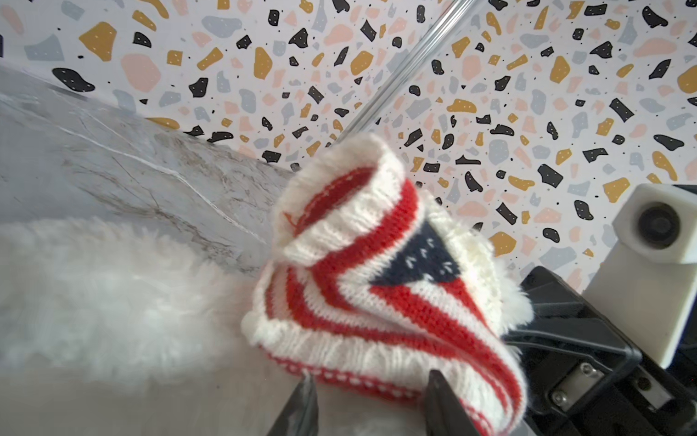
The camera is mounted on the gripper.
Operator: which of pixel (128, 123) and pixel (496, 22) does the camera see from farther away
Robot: pixel (496, 22)
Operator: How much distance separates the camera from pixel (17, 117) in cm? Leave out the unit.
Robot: 39.5
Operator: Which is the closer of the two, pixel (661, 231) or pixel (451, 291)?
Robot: pixel (451, 291)
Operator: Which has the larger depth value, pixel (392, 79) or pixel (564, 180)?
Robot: pixel (392, 79)
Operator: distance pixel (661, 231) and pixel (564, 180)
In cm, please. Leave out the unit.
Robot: 64.5
